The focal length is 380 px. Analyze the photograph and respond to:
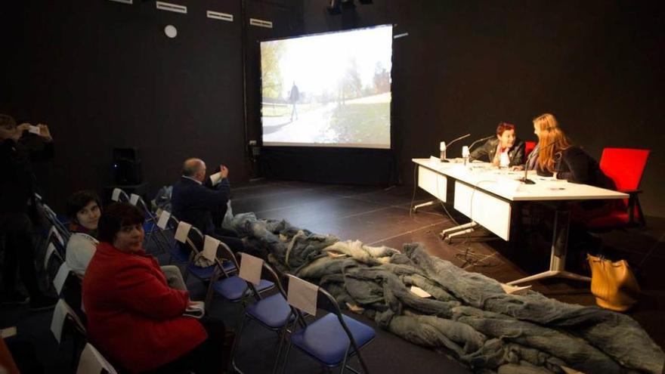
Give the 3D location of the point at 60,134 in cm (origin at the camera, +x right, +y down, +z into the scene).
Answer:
(-399, -78, 552)

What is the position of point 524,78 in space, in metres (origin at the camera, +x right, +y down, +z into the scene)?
(2.99, -1.70, 5.86)

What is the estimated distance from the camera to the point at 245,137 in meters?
7.86

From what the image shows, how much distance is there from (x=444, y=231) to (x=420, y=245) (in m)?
1.15

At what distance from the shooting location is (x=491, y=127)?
6.27 meters

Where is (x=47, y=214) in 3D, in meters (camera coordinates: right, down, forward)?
(-2.52, 0.24, 3.32)

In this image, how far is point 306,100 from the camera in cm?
760

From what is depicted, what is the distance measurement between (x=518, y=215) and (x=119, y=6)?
254 inches

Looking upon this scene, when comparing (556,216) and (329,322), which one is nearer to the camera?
(329,322)

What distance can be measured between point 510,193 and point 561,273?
0.83m

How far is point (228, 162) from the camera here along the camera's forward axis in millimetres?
7586

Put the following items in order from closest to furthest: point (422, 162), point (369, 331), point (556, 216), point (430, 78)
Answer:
1. point (369, 331)
2. point (556, 216)
3. point (422, 162)
4. point (430, 78)

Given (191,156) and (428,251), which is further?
(191,156)

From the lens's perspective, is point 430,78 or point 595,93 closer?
point 595,93

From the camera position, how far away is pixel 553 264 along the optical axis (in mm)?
3051

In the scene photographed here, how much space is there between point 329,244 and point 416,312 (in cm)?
114

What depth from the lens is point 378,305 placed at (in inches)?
102

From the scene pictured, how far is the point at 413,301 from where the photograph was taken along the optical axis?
97.2 inches

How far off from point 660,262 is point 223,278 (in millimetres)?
3951

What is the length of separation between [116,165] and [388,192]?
4.46 m

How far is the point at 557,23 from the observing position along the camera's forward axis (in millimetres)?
5457

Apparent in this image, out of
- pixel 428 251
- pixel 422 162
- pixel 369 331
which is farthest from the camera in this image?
pixel 422 162

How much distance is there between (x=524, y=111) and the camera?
5.90 metres
